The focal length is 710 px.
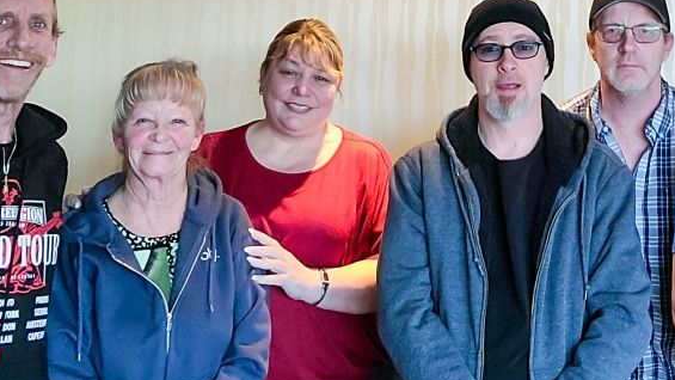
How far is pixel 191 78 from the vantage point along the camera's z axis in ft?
5.07

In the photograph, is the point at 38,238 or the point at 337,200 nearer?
the point at 38,238

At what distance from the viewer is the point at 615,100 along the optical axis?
1.82 metres

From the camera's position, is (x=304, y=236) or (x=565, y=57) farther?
(x=565, y=57)

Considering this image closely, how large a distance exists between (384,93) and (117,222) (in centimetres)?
131

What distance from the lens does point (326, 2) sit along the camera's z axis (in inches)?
101

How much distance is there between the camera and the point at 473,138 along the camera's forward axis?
1.51 metres

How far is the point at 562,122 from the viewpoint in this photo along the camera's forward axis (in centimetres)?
151

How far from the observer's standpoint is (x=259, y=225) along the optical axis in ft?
5.63

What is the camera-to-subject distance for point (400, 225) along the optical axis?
1470 millimetres

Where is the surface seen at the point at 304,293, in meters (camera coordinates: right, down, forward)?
(-0.07, 0.23, 1.62)

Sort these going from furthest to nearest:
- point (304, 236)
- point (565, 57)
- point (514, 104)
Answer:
1. point (565, 57)
2. point (304, 236)
3. point (514, 104)

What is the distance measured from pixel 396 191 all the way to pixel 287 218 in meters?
0.32

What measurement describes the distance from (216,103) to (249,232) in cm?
112

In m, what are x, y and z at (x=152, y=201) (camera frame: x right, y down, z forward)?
(-0.39, 0.02, 1.52)

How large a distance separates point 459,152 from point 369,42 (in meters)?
1.18

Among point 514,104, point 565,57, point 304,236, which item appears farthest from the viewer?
point 565,57

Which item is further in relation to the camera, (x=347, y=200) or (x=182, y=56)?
(x=182, y=56)

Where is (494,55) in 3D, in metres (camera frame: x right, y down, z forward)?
(0.33, -0.29, 1.48)

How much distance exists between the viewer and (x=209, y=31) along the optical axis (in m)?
2.60

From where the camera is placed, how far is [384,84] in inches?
101

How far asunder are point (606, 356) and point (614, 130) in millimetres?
722

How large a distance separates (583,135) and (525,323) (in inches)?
16.7
